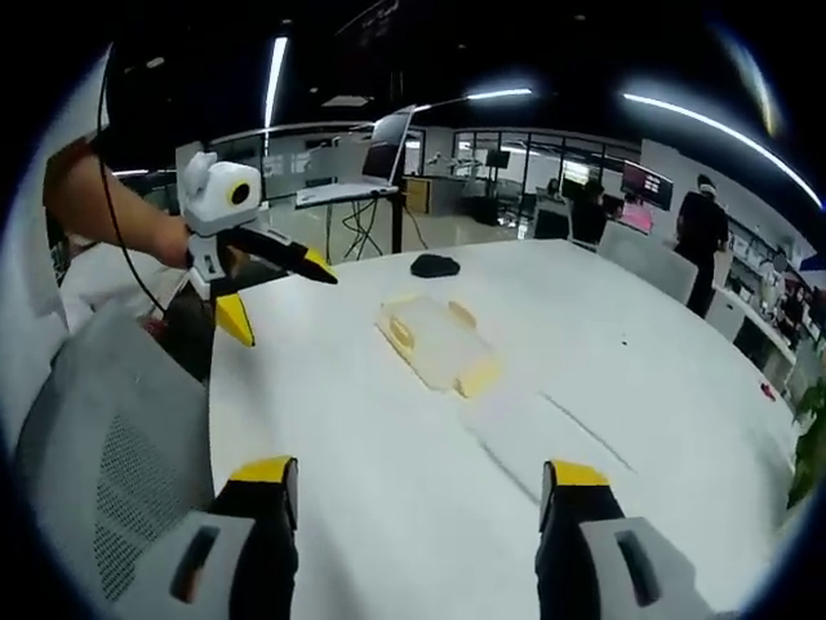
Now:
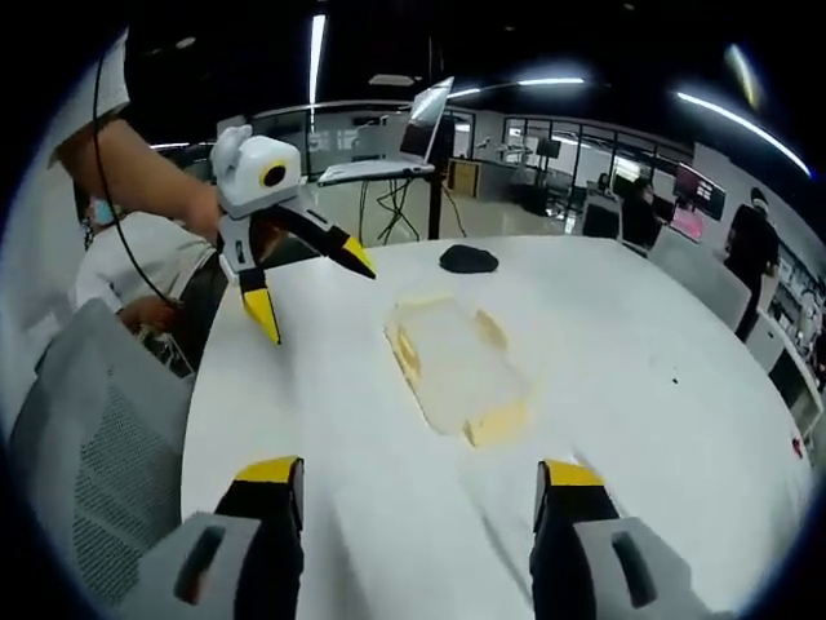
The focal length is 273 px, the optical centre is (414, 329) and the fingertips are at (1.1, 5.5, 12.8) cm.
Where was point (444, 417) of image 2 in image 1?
[437, 378]
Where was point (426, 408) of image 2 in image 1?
[421, 373]
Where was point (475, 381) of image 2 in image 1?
[457, 353]
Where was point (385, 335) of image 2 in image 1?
[376, 327]
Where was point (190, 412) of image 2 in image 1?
[211, 408]
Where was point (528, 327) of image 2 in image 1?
[493, 313]
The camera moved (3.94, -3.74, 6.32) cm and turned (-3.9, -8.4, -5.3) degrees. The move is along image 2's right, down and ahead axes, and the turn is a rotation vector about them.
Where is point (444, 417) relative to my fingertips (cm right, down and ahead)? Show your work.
Match in image 1: (437, 378)
Lens distortion: small
With the camera's turn undone = (437, 378) rotated by (3.9, 8.4, 5.3) degrees = (474, 364)
Parallax in y = 364 - 417 = -53 px
Pixels from centre = 364 - 329 = 35 px
Depth = (focal length * move down - pixels from centre * move ahead) / parallax = (273 * (-3.74) - 35 * 6.32) / (-53) = (-1021.02 - 221.2) / (-53) = -1242.22 / (-53) = 23.4 cm
Right of the camera ~ 2.7 cm
Down from the camera ~ 7.9 cm
Offset = (right, down, depth) - fingertips = (2.7, 7.9, 23.4) - (1.1, 5.5, 12.8) = (1.6, 2.4, 10.6) cm
If I closed now, would that point be between the fingertips? no
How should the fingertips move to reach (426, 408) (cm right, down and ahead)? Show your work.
Match in image 1: (421, 373)
Lens distortion: small
With the camera's turn undone = (421, 373) rotated by (3.9, 8.4, 5.3) degrees = (458, 357)
Parallax in y = 357 - 408 = -51 px
Pixels from centre = 357 - 329 = 28 px
Depth = (focal length * move down - pixels from centre * move ahead) / parallax = (273 * (-3.74) - 28 * 6.32) / (-51) = (-1021.02 - 176.96) / (-51) = -1197.98 / (-51) = 23.5 cm
Right of the camera ~ 1.1 cm
Down from the camera ~ 7.0 cm
Offset = (right, down, depth) - fingertips = (1.1, 7.0, 23.5) - (1.1, 5.5, 12.8) = (0.0, 1.5, 10.7) cm
If I closed now, would that point be between the fingertips? no
